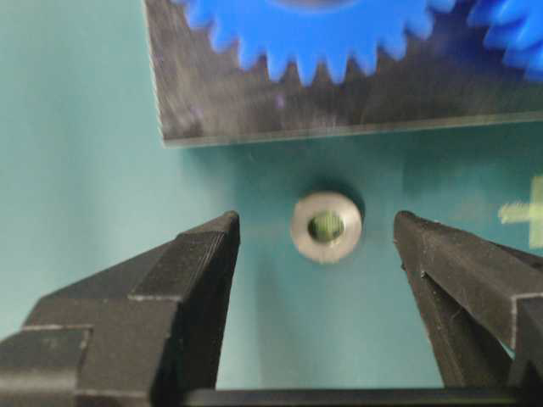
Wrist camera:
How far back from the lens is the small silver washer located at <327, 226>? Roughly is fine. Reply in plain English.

Depth: 18 cm.

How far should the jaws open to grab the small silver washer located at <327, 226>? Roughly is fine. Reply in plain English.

My estimate is 2 cm.

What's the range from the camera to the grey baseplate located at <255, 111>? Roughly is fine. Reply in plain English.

The camera is 15 cm from the grey baseplate located at <255, 111>.

